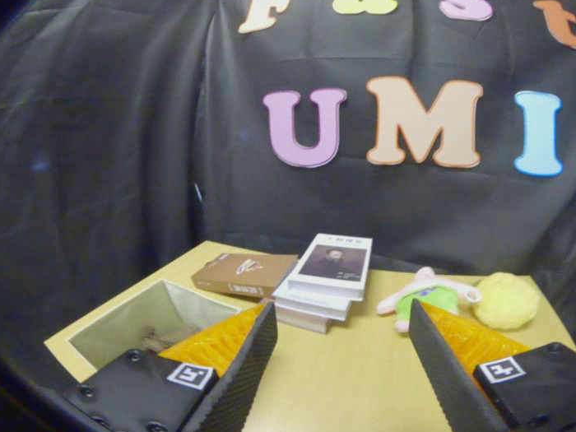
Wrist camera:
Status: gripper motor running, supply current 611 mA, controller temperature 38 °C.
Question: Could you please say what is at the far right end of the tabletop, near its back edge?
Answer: It is a fuzzy, round yellow object that looks like a soft ball.

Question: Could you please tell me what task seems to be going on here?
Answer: Possibly tidying items on a table

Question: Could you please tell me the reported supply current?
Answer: 611 mA

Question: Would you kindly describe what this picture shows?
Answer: A two-fingered gripper with orange pads reaches over a light wooden table holding books, soft toys and an open bin, with a black curtain decorated with colorful letters behind it.

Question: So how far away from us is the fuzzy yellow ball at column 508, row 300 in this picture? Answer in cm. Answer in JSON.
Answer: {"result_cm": 41.5}

